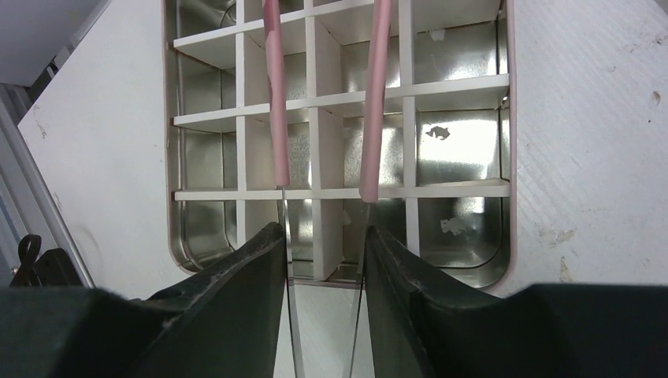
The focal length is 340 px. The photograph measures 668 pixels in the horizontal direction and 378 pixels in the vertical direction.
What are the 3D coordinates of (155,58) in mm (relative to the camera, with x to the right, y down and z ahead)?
(-143, -105, 275)

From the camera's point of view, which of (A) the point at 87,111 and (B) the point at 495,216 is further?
(A) the point at 87,111

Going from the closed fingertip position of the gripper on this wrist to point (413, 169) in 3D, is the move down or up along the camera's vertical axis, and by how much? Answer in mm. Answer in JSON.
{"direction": "up", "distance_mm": 27}

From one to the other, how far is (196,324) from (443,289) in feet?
0.170

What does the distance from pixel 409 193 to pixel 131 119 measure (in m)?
0.251

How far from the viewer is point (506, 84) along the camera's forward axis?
0.138m

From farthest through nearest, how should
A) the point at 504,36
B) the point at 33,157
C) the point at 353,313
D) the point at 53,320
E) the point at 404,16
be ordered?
the point at 33,157 → the point at 353,313 → the point at 504,36 → the point at 404,16 → the point at 53,320

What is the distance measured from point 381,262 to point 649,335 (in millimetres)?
71

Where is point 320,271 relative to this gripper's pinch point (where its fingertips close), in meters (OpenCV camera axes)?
(-0.003, 0.023, 0.020)

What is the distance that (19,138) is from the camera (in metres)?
0.339

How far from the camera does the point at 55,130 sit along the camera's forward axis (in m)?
0.320

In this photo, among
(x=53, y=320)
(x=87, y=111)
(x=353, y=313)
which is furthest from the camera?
(x=87, y=111)

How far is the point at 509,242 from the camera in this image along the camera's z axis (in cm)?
14.3

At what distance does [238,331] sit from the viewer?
71mm

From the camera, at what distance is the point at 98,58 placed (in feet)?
0.980

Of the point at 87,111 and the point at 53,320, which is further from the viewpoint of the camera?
the point at 87,111

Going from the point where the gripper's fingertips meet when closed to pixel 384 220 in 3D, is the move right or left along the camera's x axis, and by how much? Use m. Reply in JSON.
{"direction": "right", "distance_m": 0.034}

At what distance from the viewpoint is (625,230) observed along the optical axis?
0.169m

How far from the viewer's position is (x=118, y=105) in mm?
291

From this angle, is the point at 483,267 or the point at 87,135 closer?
the point at 483,267

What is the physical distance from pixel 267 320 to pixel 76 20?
15.08 inches

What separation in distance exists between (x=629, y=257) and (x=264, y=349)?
18.3cm

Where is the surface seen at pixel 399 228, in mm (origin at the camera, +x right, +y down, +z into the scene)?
(40, 24, 200)

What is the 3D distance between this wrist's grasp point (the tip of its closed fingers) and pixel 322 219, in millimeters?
21

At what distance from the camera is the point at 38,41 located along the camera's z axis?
0.333 m

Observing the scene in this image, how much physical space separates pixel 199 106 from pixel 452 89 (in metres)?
0.154

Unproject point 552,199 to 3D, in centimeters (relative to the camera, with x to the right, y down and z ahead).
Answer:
(11.8, 0.6, 18.0)
